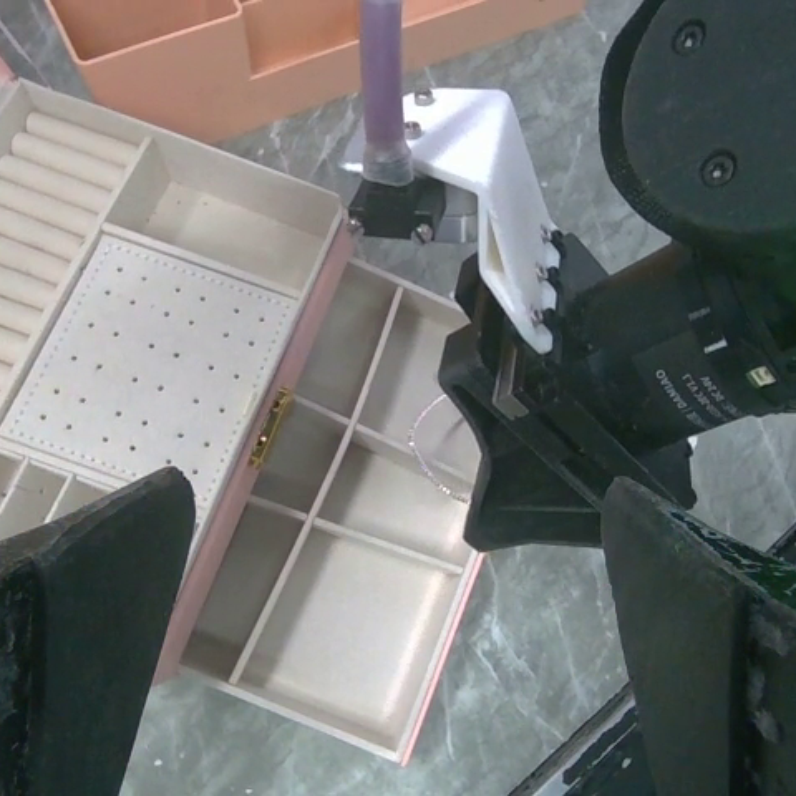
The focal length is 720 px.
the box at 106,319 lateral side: Left
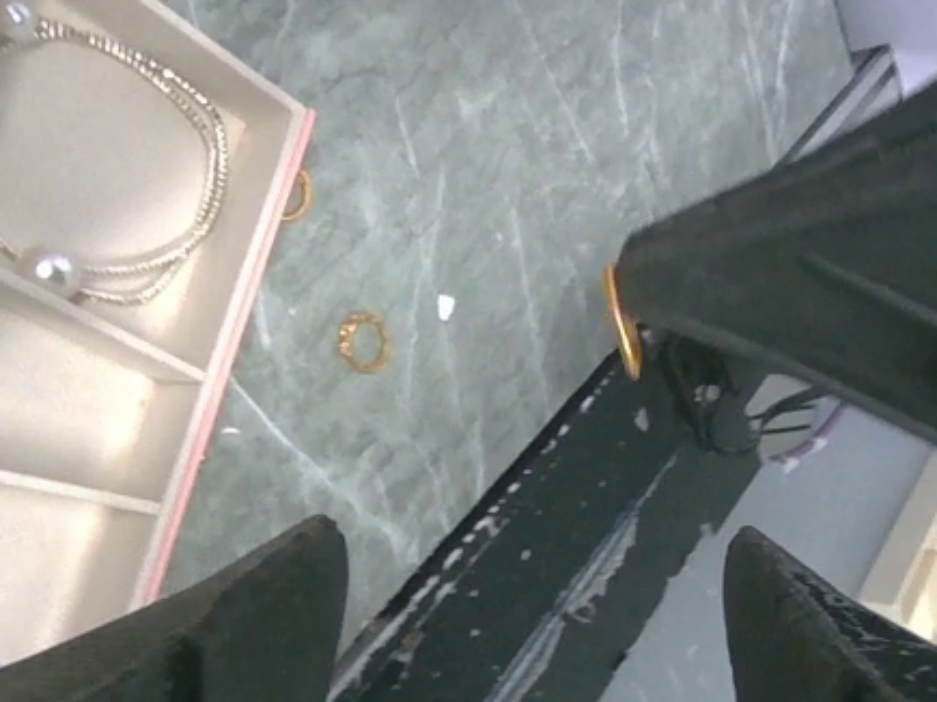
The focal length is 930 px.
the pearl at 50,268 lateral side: Left
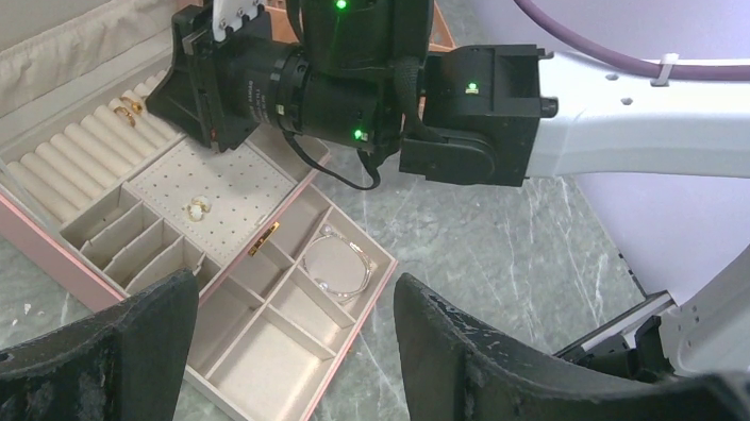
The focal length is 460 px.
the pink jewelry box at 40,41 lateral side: Left
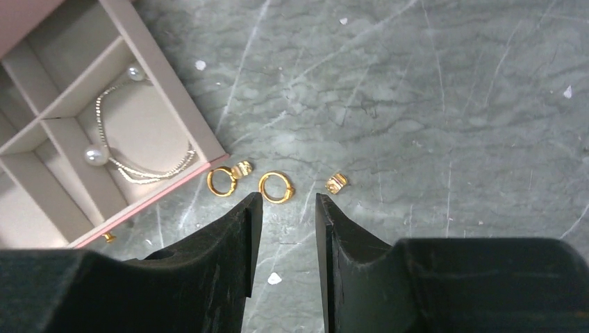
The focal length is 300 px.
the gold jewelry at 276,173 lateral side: Left
